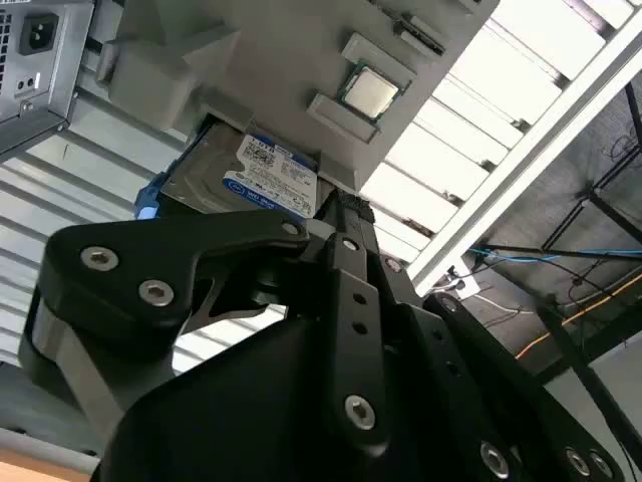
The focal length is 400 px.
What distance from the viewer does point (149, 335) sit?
67 mm

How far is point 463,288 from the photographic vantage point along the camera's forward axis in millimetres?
1428

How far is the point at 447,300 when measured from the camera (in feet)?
0.385

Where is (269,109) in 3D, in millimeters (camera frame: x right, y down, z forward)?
(-38, -99, 306)

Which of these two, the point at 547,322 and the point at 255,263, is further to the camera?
the point at 547,322

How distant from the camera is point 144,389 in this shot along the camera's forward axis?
65 mm

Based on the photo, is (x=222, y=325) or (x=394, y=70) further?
(x=222, y=325)

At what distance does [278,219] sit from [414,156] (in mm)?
248

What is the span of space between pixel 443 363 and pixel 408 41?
0.781ft

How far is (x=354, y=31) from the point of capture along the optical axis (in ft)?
0.906

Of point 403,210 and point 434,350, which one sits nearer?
point 434,350

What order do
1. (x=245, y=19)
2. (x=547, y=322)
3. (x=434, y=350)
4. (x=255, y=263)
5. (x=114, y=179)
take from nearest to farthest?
(x=434, y=350) < (x=255, y=263) < (x=245, y=19) < (x=114, y=179) < (x=547, y=322)

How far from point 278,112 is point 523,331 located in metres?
1.558

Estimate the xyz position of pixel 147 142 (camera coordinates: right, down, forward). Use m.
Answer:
(-0.143, -0.081, 0.332)

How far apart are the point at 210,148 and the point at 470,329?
188 millimetres

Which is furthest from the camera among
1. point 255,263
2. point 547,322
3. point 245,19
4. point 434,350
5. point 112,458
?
point 547,322

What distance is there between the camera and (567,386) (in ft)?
5.026

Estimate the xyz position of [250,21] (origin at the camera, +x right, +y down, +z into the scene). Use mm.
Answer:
(-48, -151, 274)

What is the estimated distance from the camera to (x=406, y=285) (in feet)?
0.390

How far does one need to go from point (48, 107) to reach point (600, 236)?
1532 millimetres

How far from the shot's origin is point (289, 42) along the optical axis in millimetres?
281

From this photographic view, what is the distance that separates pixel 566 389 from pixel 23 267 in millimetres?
1783

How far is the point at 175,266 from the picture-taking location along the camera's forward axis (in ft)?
0.261
